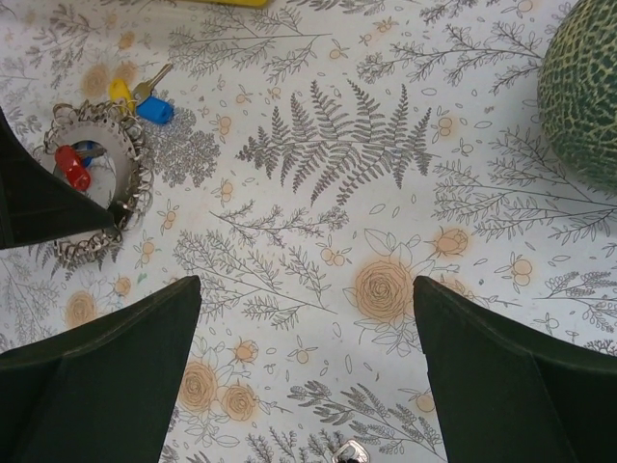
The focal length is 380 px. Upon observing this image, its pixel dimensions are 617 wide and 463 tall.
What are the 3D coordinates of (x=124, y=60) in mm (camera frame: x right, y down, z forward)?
(-188, -180, 384)

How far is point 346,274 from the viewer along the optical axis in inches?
10.80

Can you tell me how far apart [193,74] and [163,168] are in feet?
0.300

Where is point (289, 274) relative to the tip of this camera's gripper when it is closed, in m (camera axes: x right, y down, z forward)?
(-0.013, 0.010, 0.141)

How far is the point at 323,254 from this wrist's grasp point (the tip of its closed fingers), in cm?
13.4

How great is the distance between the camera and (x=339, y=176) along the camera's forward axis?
0.286m

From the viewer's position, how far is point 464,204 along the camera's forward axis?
0.828 ft

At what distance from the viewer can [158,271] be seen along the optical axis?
13.15 inches

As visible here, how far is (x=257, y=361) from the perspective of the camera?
290 mm

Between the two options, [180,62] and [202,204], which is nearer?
[202,204]

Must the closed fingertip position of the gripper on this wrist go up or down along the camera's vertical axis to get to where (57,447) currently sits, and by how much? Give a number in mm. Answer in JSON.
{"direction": "down", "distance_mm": 20}

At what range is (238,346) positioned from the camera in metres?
0.297

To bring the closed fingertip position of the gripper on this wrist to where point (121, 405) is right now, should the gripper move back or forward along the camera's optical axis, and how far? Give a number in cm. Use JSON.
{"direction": "back", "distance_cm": 6.1}

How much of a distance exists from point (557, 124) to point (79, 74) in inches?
17.70

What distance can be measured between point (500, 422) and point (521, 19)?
0.902 ft

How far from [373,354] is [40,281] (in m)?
0.347

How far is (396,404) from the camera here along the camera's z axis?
25.1cm

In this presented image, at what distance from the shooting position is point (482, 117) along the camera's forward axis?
0.255 meters

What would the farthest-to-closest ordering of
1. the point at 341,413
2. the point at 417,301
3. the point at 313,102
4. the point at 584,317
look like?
the point at 313,102 > the point at 341,413 > the point at 584,317 > the point at 417,301

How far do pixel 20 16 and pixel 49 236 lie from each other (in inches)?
13.75

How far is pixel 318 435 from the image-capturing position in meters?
0.266

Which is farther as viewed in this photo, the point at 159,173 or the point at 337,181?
the point at 159,173

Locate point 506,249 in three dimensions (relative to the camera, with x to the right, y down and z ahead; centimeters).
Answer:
(12.6, 0.9, 24.0)

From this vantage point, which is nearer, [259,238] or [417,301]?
[417,301]

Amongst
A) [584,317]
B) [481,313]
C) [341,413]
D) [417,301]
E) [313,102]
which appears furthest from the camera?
[313,102]

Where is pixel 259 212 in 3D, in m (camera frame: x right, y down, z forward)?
(-0.039, -0.019, 0.306)

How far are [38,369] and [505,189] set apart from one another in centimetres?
25.7
